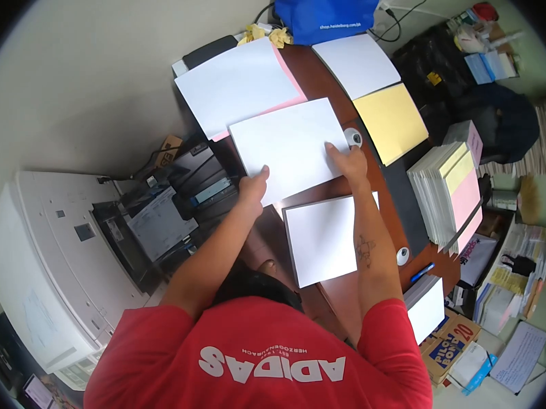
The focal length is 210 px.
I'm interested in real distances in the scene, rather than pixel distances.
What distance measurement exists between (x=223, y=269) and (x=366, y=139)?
53.2cm

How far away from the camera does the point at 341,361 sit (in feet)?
0.663

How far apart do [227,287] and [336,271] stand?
0.974 ft

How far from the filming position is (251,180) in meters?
0.440

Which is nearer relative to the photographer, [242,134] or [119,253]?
[242,134]

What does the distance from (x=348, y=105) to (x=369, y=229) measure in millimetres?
390

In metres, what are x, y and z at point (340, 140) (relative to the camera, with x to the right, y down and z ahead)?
(0.178, -0.173, 0.520)

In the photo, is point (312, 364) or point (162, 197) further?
point (162, 197)

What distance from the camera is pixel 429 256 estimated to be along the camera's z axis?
647 millimetres

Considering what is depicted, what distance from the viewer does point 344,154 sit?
0.474m

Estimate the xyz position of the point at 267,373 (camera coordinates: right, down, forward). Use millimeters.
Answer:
(-6, 184, 172)

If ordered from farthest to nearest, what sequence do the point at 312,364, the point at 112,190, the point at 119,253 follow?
1. the point at 112,190
2. the point at 119,253
3. the point at 312,364

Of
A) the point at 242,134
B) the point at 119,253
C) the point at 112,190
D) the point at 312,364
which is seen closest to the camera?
the point at 312,364

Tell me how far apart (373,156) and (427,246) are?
1.430 feet

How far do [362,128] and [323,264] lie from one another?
0.417 metres

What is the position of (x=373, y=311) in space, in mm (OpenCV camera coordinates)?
(148, 155, 252)

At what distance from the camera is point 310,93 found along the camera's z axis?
0.538 meters

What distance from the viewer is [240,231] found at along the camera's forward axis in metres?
0.396

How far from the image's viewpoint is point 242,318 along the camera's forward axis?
30.5 centimetres

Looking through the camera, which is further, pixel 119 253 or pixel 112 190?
pixel 112 190

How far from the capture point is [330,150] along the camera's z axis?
1.658 feet

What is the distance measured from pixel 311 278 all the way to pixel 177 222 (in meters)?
0.594

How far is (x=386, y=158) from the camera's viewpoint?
0.569 meters
